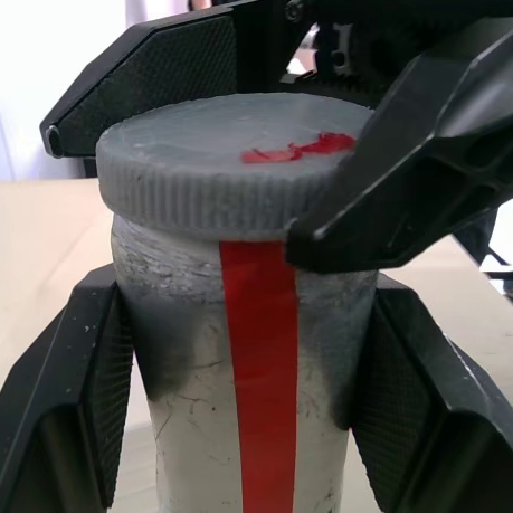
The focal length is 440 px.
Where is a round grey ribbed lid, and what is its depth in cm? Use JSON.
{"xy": [174, 169], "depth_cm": 5.8}
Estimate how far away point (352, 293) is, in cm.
6.5
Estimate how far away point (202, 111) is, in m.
0.078
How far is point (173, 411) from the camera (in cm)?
7.8
